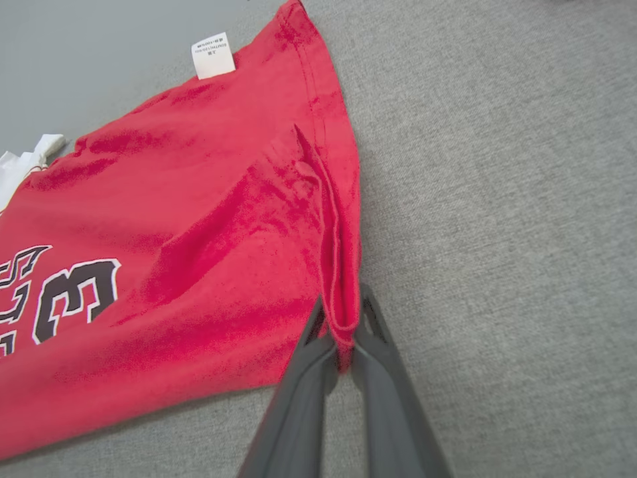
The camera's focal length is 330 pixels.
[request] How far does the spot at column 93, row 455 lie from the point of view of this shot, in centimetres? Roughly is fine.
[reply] Approx. 15 centimetres.
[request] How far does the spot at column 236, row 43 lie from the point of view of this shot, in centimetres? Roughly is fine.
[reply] Approx. 26 centimetres.
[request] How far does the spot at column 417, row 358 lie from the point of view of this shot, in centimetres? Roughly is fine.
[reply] Approx. 10 centimetres.
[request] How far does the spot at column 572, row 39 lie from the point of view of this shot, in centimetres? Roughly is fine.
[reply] Approx. 13 centimetres.
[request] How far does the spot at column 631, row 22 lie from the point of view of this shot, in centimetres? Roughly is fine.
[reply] Approx. 12 centimetres.
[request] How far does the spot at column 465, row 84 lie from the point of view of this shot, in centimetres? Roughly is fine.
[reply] Approx. 15 centimetres.
